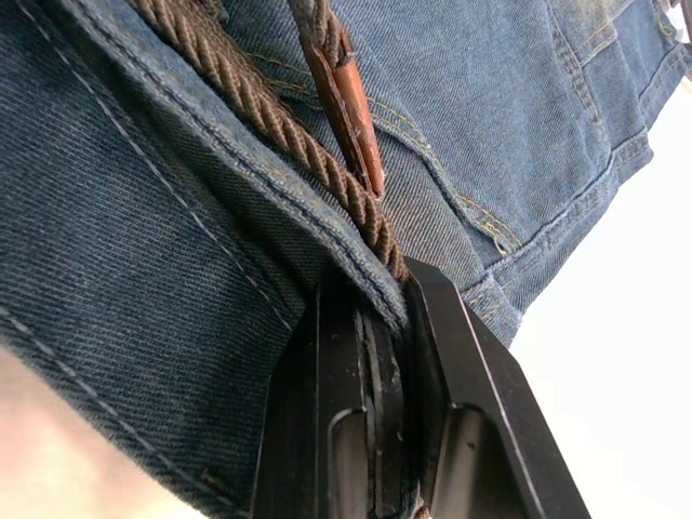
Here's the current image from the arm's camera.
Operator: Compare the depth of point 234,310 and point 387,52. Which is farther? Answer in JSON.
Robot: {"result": "point 387,52"}
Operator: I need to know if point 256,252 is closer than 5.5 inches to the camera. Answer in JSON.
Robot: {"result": true}
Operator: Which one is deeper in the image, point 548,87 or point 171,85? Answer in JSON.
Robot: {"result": "point 548,87"}
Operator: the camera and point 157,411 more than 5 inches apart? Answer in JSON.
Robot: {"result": false}
